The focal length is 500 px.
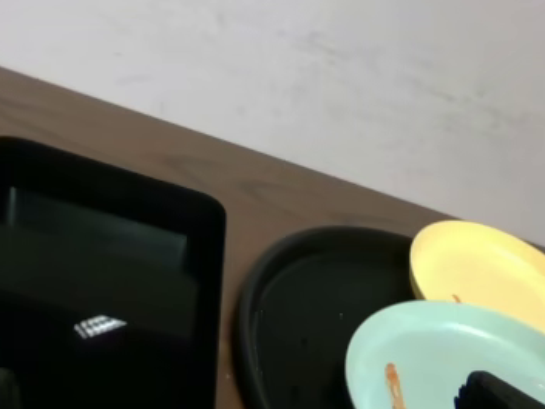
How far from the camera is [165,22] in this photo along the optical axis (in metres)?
0.56

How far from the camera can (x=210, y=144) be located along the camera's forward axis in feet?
1.97

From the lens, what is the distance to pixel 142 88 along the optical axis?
23.35 inches

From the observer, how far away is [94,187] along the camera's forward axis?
0.39 metres

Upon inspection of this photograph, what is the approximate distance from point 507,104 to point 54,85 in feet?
1.75

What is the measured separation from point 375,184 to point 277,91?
0.578ft

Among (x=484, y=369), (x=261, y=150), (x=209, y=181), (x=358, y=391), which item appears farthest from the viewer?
(x=261, y=150)

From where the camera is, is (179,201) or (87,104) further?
(87,104)

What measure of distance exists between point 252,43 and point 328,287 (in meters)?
0.30

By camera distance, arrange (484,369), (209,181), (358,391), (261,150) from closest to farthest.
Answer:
1. (358,391)
2. (484,369)
3. (209,181)
4. (261,150)

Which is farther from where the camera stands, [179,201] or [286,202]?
[286,202]

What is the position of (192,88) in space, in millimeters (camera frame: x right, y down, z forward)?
(-96, -137, 595)

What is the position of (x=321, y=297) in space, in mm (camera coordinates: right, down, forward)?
(40, 77, 416)

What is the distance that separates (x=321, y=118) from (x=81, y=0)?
0.30 metres

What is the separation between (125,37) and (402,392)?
465 millimetres

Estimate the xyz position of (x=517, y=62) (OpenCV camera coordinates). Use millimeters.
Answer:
(276, -160, 589)

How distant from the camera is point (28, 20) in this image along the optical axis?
1.820ft

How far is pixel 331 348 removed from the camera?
366 mm

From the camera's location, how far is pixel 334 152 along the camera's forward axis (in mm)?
635

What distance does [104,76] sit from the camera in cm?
58.5

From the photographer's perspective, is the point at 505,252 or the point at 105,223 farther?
the point at 505,252

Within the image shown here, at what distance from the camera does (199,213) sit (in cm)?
39.9

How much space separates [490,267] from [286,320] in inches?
9.84
